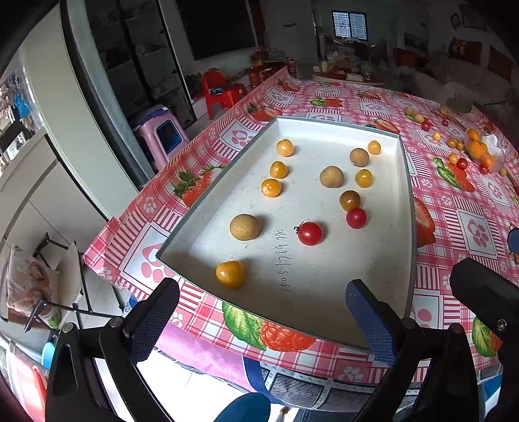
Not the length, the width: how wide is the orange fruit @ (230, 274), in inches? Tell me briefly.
The real-world width of the orange fruit @ (230, 274) is close to 0.9 inches.
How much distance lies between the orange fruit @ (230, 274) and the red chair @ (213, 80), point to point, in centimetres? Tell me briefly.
From the orange fruit @ (230, 274) to the red chair @ (213, 80) it is 223.6 centimetres.
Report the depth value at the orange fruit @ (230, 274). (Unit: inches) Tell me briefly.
The depth of the orange fruit @ (230, 274) is 6.1 inches.
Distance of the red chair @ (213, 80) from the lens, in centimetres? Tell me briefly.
The z-distance from the camera to the red chair @ (213, 80) is 169.7 centimetres.
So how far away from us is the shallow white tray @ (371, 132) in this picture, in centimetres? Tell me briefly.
The shallow white tray @ (371, 132) is at a depth of 25.3 centimetres.
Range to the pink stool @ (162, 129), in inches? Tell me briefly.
The camera sees the pink stool @ (162, 129) at a depth of 46.1 inches.
